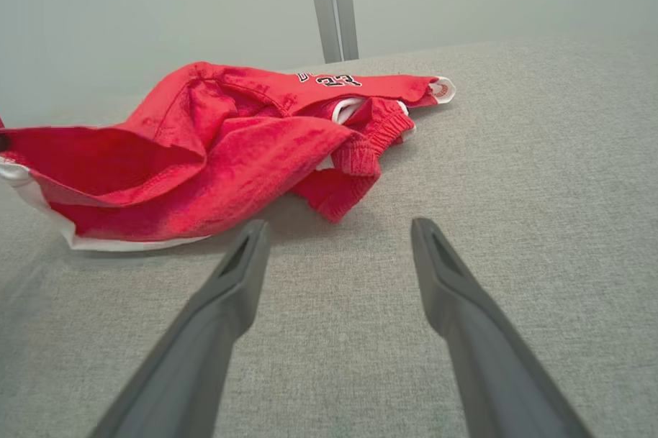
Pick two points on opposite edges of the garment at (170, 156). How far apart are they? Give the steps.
Physical span ≈ 26.5 cm
Endpoints: (8, 181), (410, 120)
Apparent span = √((410 - 8)² + (181 - 120)²) = 407 px
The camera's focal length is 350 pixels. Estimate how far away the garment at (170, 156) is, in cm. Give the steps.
Distance from the camera = focal length · physical span / apparent span = 350 · 26.5 / 407 = 22.8 cm
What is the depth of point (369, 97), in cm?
27.1
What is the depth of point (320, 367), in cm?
18.2
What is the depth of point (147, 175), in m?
0.233
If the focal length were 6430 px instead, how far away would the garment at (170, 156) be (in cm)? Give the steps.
Distance from the camera = focal length · physical span / apparent span = 6430 · 26.5 / 407 = 418.7 cm
